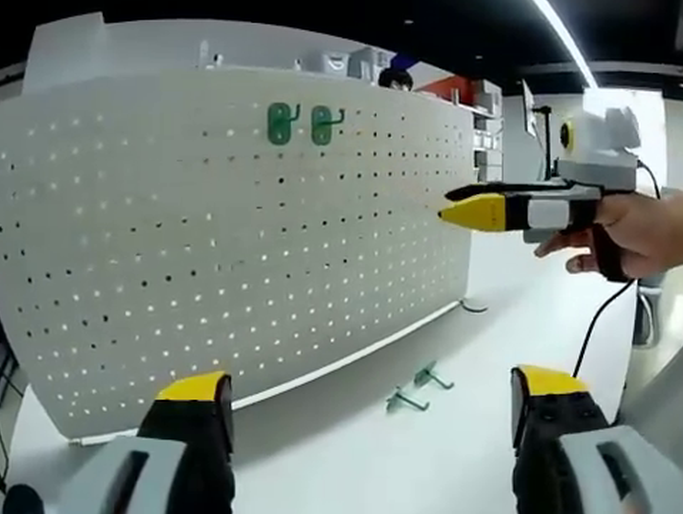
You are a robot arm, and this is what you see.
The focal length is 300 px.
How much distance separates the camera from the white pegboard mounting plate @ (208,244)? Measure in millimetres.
272 mm
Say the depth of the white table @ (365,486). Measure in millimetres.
222 mm
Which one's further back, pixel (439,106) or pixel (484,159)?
pixel (484,159)
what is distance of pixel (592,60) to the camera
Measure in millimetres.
2599 mm
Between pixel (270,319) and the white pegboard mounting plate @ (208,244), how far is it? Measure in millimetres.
110 mm
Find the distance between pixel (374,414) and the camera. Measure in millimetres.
317 mm
